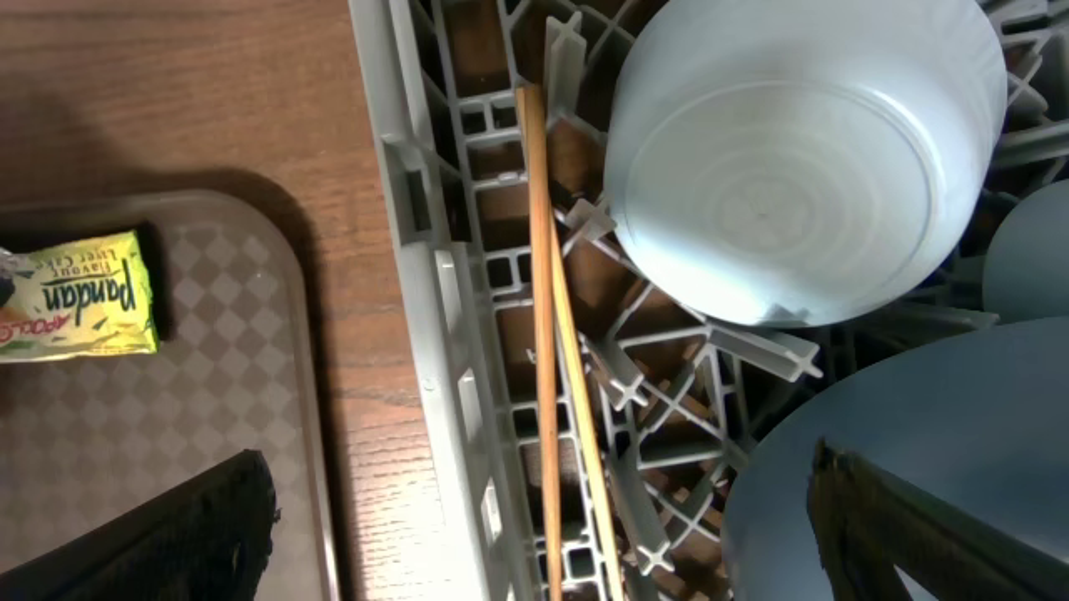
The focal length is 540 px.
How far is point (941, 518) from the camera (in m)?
0.068
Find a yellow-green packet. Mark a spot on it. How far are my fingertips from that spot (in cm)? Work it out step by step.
Where the fingertips would meet: pixel (528, 497), depth ~ 9.5 cm
Yellow-green packet: pixel (75, 292), depth ~ 24.5 cm
Forward = object depth - fingertip depth = 24.5 - 9.5 = 15.0 cm
Right of the fingertips ~ -20.7 cm
Down from the fingertips ~ -3.7 cm
Total distance = sqrt(forward**2 + right**2 + down**2) = sqrt(15.0**2 + (-20.7)**2 + (-3.7)**2) = 25.8 cm
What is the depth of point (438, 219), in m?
0.181
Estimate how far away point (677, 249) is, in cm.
17.0
